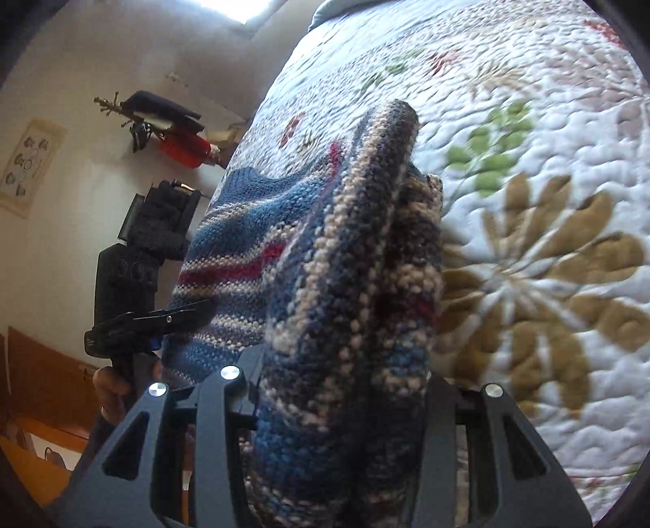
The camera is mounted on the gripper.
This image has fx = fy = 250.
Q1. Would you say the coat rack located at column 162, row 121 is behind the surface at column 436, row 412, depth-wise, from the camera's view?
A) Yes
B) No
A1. A

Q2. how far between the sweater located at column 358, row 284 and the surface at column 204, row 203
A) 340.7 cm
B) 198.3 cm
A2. B

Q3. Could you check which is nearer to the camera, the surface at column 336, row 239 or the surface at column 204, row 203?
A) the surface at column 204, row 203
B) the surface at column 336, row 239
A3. B

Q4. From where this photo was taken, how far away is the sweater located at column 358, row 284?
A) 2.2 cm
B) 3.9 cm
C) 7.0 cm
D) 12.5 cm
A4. C

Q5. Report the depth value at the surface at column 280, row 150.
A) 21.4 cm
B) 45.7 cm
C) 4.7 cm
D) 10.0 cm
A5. B

